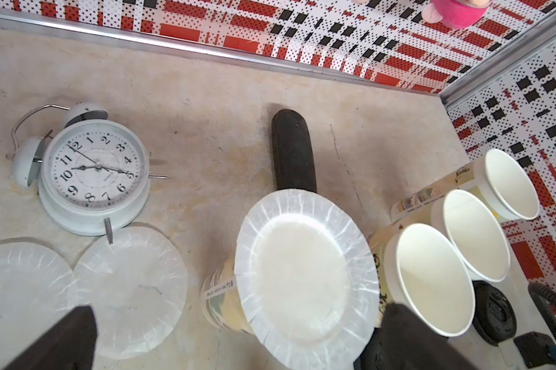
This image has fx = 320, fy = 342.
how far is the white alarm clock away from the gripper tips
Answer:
My estimate: 284 mm.
